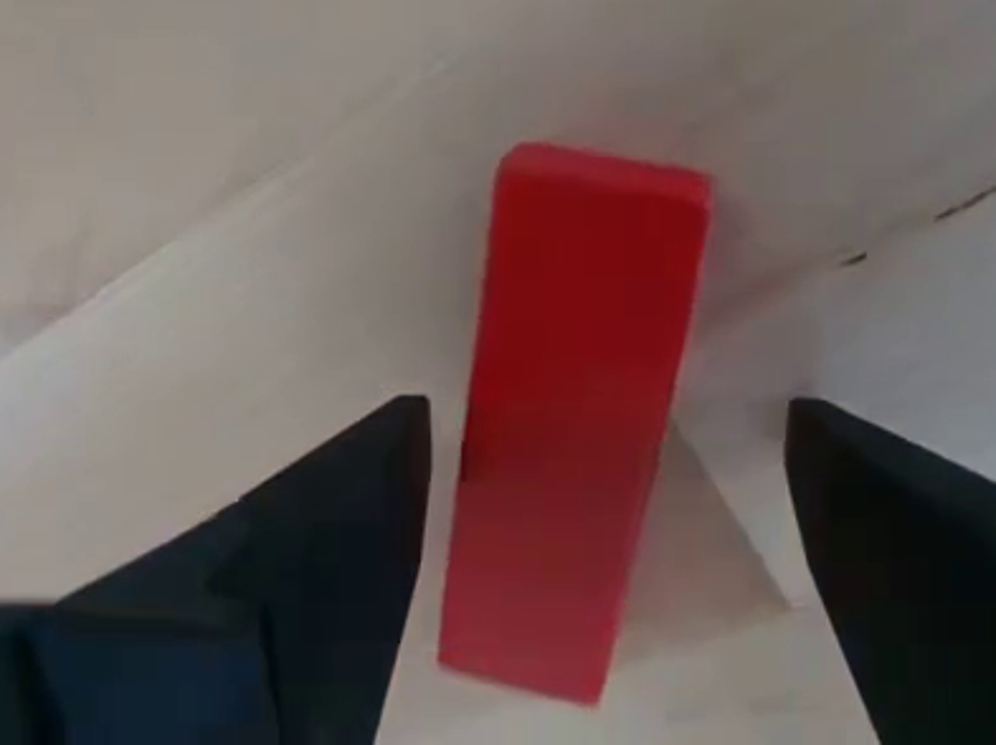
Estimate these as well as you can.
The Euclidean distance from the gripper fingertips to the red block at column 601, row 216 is 0.032 metres.
